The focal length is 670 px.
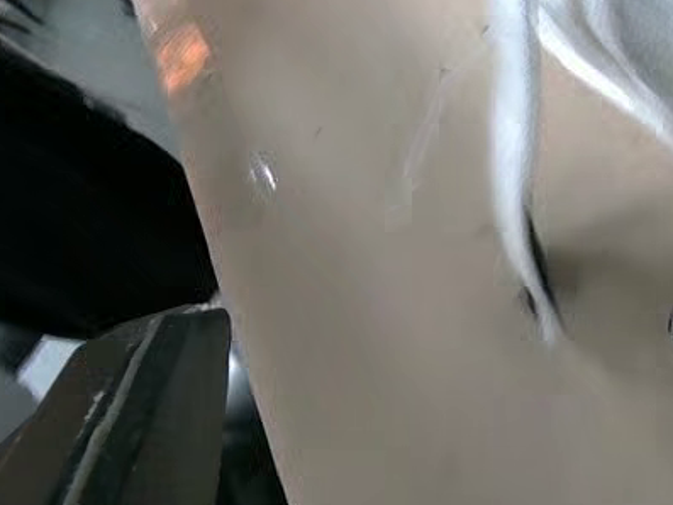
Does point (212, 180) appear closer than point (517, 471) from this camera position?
No

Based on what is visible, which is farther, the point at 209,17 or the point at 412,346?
the point at 209,17

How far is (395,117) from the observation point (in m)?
0.179

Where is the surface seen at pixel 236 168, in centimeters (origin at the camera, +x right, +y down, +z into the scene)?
(-3.0, -2.5, 20.5)

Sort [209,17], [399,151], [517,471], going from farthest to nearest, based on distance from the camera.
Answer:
1. [209,17]
2. [399,151]
3. [517,471]

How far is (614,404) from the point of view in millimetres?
112

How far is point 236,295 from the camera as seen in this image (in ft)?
0.582

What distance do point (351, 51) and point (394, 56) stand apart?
1.7cm

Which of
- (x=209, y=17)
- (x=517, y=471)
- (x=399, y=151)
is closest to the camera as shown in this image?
(x=517, y=471)

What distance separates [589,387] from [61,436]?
8.9 cm

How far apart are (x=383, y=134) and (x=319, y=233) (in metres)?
0.032

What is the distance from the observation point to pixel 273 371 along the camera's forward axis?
6.17 inches

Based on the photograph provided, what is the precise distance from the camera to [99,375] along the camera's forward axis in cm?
7.3

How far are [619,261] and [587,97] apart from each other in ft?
0.119

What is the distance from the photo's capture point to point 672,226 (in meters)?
0.118

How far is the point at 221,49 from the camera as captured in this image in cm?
24.1

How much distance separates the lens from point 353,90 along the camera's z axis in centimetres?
19.4

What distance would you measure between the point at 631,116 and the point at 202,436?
100 mm

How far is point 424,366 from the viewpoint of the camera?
0.452 ft

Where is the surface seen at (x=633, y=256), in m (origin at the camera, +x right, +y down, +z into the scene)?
(0.056, 0.001, 0.121)

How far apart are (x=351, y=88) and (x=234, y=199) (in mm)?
47

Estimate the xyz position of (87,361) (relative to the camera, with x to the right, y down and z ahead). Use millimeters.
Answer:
(-28, 12, 76)

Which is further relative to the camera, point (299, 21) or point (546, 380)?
point (299, 21)
